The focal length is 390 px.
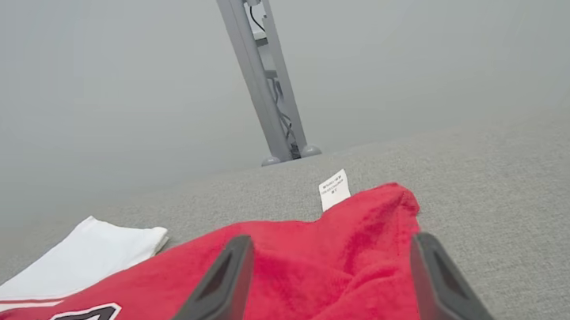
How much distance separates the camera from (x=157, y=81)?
658 mm

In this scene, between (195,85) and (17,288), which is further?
(195,85)

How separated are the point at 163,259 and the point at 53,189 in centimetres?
61.6

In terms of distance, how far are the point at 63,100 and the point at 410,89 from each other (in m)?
0.572

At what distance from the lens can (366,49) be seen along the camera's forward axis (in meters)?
0.616

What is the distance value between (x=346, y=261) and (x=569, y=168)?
199mm

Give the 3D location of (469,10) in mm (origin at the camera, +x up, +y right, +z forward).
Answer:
(226, 277, 570)

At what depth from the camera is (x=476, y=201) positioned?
0.270m

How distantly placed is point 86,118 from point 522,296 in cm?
69.2

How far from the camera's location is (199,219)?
13.82 inches

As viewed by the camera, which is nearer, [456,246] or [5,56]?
[456,246]

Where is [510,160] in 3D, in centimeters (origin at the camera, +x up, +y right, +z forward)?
(0.0, 18.9, 31.0)

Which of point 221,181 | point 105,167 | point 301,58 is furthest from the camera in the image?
point 105,167

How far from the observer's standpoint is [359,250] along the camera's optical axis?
23.2 cm

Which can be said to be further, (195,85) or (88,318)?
(195,85)

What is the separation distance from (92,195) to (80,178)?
39mm

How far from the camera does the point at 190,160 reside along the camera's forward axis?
28.46 inches

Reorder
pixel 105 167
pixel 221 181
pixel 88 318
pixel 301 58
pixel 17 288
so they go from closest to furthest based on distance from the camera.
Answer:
pixel 88 318 < pixel 17 288 < pixel 221 181 < pixel 301 58 < pixel 105 167

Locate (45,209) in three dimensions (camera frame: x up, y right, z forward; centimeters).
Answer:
(-9.6, -45.3, 77.7)

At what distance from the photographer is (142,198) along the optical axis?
0.434m

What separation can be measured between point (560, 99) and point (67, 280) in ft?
2.392

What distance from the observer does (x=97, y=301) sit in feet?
0.738

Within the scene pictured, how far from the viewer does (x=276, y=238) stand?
246 mm
